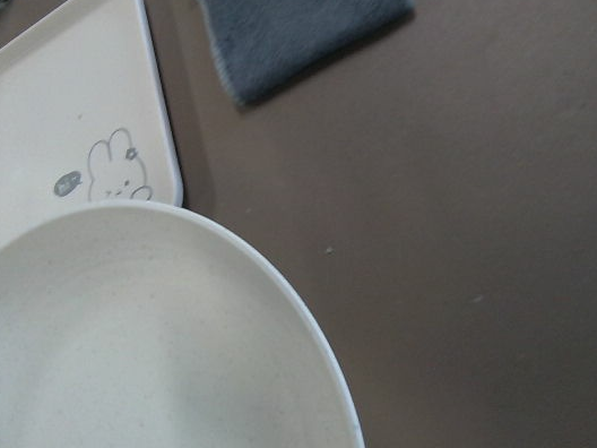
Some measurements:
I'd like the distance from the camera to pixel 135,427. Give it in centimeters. Approx. 19.3 cm.
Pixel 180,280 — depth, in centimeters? Approx. 18.8 cm.
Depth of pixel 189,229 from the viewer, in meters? Approx. 0.180 m.
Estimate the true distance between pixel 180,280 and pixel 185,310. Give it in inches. Approx. 0.4 in.
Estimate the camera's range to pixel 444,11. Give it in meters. Approx. 0.280 m.
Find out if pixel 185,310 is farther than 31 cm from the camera No.
